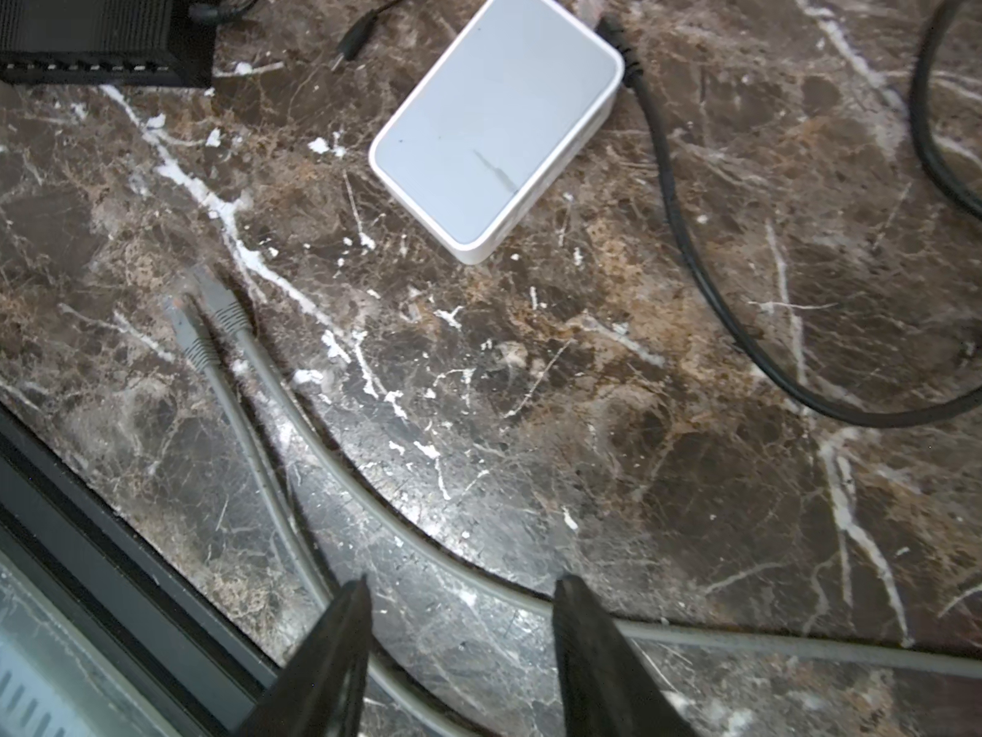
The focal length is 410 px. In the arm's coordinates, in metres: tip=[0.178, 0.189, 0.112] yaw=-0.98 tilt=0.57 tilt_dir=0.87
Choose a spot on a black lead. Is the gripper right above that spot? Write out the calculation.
Black lead: pixel (677, 210)
Going straight down, the gripper lands at: (497, 496)
Error right in the image ~ 0.078 m
Error up in the image ~ 0.116 m
Image right, in the arm's axes = (cos(yaw), sin(yaw)) = (cos(-0.98), sin(-0.98)) = (0.557, -0.830)
Image up, in the arm's axes = (-sin(yaw), cos(yaw)) = (0.830, 0.557)
Move = error right * image right + error up * image up = 0.078 * (0.557, -0.830) + 0.116 * (0.830, 0.557) = (0.140, 0.000) m
Target = tip + move = (0.178, 0.189) + (0.140, 0.000) = (0.318, 0.189) m
Distance to move = sqrt(0.140**2 + 0.000**2) = 0.140 m
Lined up (within 0.02 m)? 0.140 >= 0.02, so no
